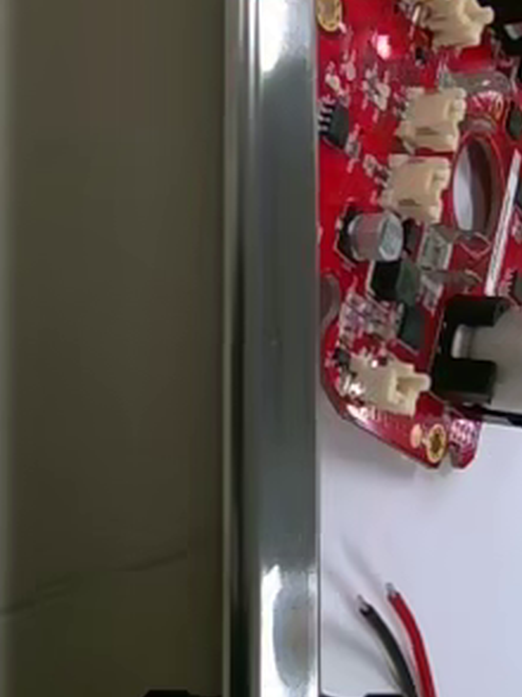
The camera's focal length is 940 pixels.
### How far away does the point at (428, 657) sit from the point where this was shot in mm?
approx. 166 millimetres

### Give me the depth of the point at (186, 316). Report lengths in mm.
approx. 128 millimetres

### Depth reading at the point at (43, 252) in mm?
approx. 113 millimetres

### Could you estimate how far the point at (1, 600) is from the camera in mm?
approx. 110 millimetres

